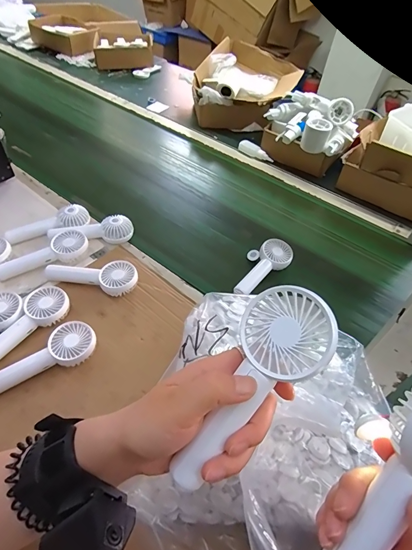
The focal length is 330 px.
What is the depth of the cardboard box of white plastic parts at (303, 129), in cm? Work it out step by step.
Opposite edges: (262, 134), (357, 134)
Physical size ≈ 23.7 cm
Size in pixels = 357 - 262 = 95 px
Distance from the camera = focal length × physical size / size in pixels = 330 × 23.7 / 95 = 82.3 cm
